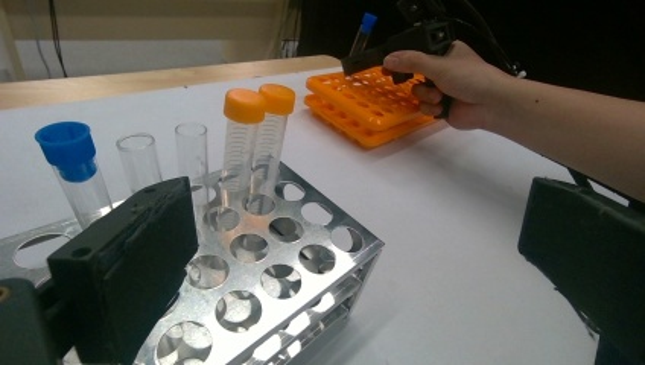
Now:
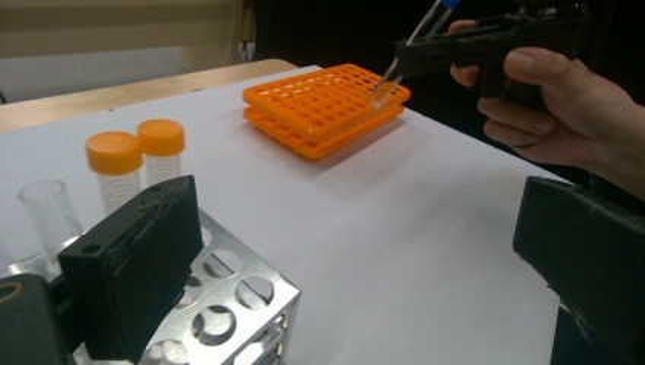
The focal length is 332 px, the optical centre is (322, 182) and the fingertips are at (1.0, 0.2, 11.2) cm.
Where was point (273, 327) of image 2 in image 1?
[349, 279]
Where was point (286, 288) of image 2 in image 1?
[370, 240]
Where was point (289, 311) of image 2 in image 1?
[367, 265]
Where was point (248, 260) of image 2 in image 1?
[335, 215]
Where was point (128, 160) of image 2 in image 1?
[255, 112]
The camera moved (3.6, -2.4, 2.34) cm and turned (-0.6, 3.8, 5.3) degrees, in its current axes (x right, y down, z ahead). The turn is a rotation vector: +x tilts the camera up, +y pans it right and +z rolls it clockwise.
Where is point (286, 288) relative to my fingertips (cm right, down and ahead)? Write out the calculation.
Same point in image 1: (370, 240)
Lens distortion: small
Without the rotation = (370, 240) rotated by (0.6, -3.8, -5.3) degrees = (353, 232)
Parallax in x = 353 - 286 = 67 px
Pixels from centre = 353 - 322 = 31 px
Depth = (focal length × move right - pixels from centre × move ahead) / parallax = (332 × 3.6 - 31 × 2.34) / 67 = (1195.2 - 72.54) / 67 = 1122.66 / 67 = 16.8 cm
Right of the camera = (x - centre x) × depth / focal length = (286 - 322) × 16.8 / 332 = -1.8 cm
Down from the camera = (y - centre y) × depth / focal length = (288 - 182) × 16.8 / 332 = 5.4 cm
From the fingertips = (right, down, depth) - fingertips = (-1.8, 5.4, 16.8) - (1.0, 0.2, 11.2) = (-2.8, 5.2, 5.6) cm
Between the fingers? no
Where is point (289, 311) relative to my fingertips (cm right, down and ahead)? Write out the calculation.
Same point in image 1: (367, 265)
Lens distortion: small
Without the rotation = (367, 265) rotated by (0.6, -3.8, -5.3) degrees = (352, 257)
Parallax in x = 352 - 289 = 63 px
Pixels from centre = 352 - 322 = 30 px
Depth = (focal length × move right - pixels from centre × move ahead) / parallax = (332 × 3.6 - 30 × 2.34) / 63 = (1195.2 - 70.2) / 63 = 1125 / 63 = 17.9 cm
Right of the camera = (x - centre x) × depth / focal length = (289 - 322) × 17.9 / 332 = -1.8 cm
Down from the camera = (y - centre y) × depth / focal length = (311 - 182) × 17.9 / 332 = 7.0 cm
From the fingertips = (right, down, depth) - fingertips = (-1.8, 7.0, 17.9) - (1.0, 0.2, 11.2) = (-2.8, 6.8, 6.7) cm
Between the fingers? no
